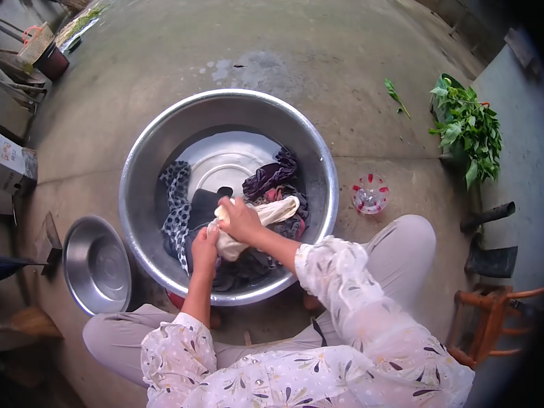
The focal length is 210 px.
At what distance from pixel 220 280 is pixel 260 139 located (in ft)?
1.715

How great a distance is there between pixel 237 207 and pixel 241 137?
1.229ft

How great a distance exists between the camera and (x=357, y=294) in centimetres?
27.6

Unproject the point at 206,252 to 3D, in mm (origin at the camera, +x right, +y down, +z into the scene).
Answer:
(-133, 102, 412)

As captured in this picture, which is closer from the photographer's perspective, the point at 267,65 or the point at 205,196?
the point at 205,196

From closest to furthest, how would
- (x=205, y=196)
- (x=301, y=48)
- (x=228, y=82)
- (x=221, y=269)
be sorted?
(x=221, y=269) → (x=205, y=196) → (x=228, y=82) → (x=301, y=48)

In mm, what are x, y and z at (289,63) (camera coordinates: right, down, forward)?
(112, -728, 915)

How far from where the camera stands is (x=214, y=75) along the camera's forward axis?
2.864ft

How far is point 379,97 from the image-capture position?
0.907 metres

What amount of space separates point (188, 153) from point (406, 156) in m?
0.994

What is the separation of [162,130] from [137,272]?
0.542 meters

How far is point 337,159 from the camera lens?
82.0 cm

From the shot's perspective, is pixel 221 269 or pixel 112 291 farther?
pixel 112 291

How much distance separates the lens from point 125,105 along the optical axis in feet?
2.629

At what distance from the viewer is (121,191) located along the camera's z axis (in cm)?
54.1

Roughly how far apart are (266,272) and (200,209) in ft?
0.993

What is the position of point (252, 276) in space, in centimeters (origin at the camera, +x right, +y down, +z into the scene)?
(-5.4, 21.1, 58.4)

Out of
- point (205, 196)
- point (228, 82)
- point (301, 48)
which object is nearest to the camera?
point (205, 196)

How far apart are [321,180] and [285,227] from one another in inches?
7.12

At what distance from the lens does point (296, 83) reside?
87.7 cm

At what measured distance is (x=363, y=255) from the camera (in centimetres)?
32.8

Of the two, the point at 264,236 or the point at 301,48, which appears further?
the point at 301,48

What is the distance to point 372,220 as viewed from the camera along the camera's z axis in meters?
0.786
